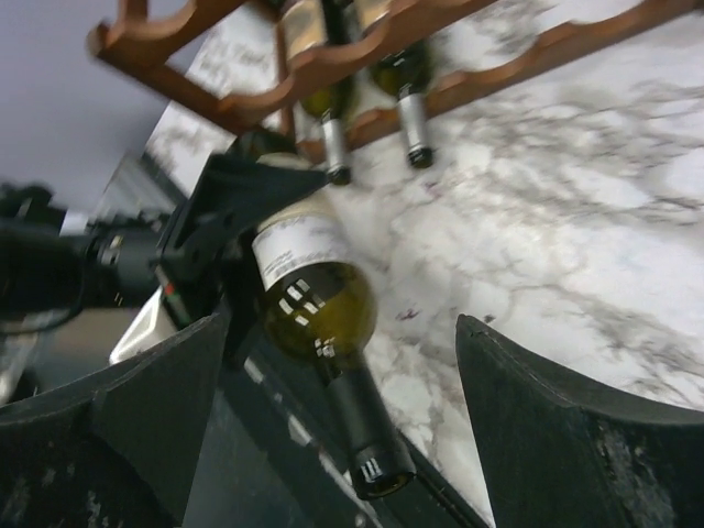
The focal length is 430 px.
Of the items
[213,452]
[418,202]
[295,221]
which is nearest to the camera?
[295,221]

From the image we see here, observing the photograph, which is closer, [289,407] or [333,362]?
[333,362]

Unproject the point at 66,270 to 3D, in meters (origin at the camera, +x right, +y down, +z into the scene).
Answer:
(-0.177, 0.002, 0.262)

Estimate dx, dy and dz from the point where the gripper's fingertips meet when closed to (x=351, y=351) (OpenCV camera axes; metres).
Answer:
(0.004, 0.027, 0.088)

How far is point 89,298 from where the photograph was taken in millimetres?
281

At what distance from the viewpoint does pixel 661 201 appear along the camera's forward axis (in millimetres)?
344

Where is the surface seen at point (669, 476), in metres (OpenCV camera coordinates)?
(0.039, 0.026, 0.052)

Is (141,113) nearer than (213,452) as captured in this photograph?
No

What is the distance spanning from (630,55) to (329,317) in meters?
0.360

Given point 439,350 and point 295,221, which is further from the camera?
point 439,350

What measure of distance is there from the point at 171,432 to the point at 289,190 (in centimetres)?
19.6

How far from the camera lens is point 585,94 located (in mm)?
389

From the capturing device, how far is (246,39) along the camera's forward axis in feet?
2.164

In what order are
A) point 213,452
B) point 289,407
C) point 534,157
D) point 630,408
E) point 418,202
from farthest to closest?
point 213,452 → point 289,407 → point 418,202 → point 534,157 → point 630,408

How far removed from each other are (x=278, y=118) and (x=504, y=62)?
26.3 centimetres

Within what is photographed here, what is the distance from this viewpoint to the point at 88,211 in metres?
0.796

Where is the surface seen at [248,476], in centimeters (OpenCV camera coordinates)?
(-12.8, 25.0, 51.1)

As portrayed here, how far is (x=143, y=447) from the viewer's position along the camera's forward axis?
9.3 centimetres

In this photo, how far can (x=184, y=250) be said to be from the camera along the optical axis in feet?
0.745

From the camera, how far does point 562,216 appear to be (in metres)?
0.382

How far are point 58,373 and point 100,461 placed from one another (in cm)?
86.7

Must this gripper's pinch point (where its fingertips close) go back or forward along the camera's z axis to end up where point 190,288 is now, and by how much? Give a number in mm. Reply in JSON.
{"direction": "forward", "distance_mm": 112}

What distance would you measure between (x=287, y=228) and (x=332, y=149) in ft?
0.768

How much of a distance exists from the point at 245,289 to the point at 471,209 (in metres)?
0.232

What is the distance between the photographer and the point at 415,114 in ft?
1.409

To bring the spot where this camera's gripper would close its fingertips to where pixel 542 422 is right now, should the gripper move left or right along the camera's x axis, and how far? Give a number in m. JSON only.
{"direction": "right", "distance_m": 0.041}

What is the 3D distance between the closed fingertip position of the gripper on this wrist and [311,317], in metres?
0.092
